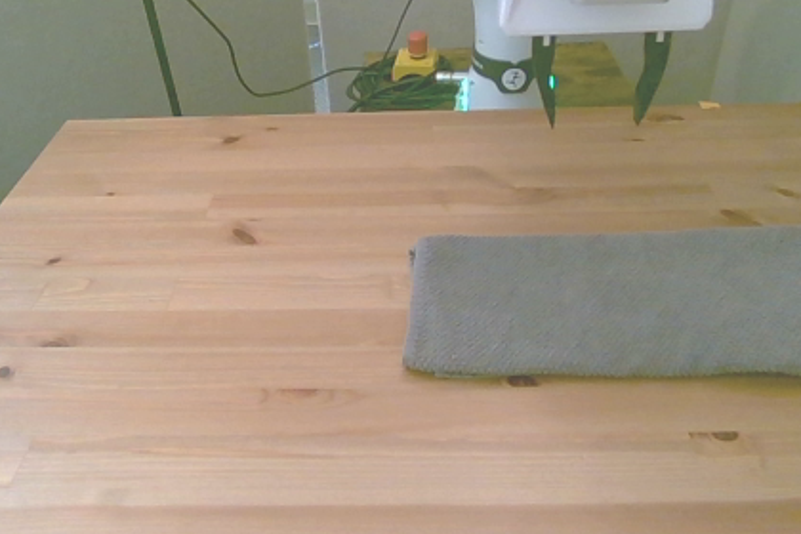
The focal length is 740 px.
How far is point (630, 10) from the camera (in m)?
0.677
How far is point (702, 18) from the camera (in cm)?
67.8
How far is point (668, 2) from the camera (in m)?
0.673
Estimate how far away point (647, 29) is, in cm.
68.7
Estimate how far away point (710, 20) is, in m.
0.679
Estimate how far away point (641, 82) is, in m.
0.717
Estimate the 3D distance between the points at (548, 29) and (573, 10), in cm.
2.8
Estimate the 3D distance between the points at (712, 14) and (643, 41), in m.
0.064
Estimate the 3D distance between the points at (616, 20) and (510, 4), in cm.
10.1
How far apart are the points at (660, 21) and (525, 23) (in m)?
0.124
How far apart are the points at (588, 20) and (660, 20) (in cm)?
6.6
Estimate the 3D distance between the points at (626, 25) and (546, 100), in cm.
10.2
